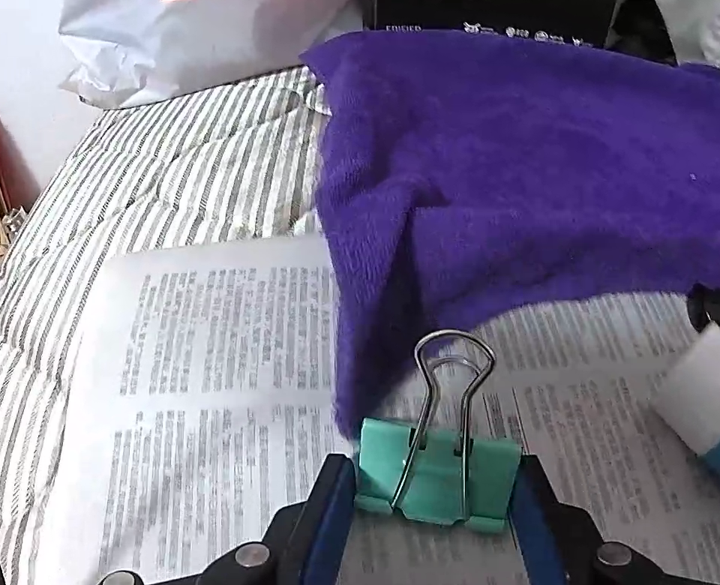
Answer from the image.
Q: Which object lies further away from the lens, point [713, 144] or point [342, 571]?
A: point [713, 144]
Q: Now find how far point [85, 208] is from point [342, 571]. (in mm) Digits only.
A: 230
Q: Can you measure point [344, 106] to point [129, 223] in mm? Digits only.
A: 119
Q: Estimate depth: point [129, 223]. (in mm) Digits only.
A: 212
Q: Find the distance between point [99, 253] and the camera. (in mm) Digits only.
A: 199
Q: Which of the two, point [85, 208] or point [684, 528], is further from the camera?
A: point [85, 208]
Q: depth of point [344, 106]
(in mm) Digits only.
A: 197
